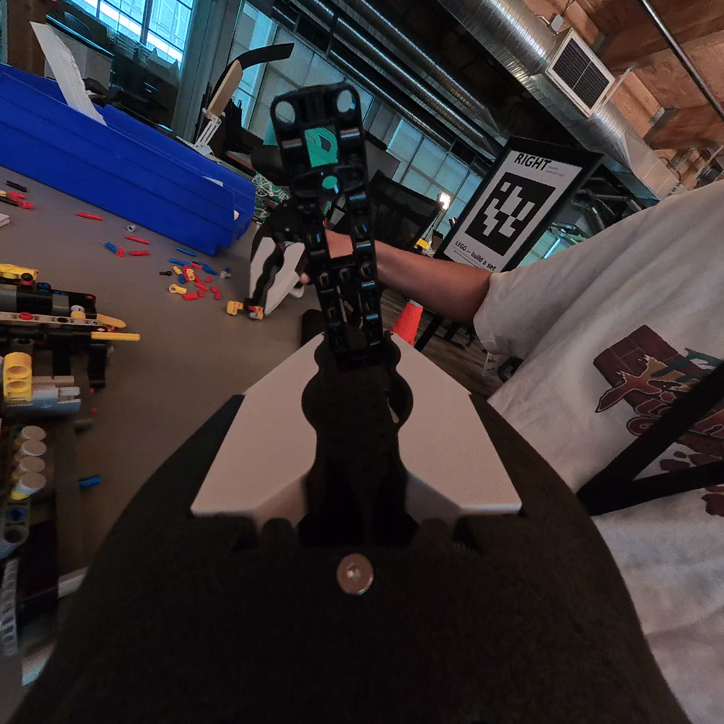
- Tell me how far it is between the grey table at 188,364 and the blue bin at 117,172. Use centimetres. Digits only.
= 32.4
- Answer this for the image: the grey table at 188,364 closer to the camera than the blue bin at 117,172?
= Yes
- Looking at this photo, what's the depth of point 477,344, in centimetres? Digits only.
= 440.0
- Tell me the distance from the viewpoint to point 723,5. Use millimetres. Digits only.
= 2283
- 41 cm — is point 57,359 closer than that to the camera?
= Yes
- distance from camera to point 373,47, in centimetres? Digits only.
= 472.1
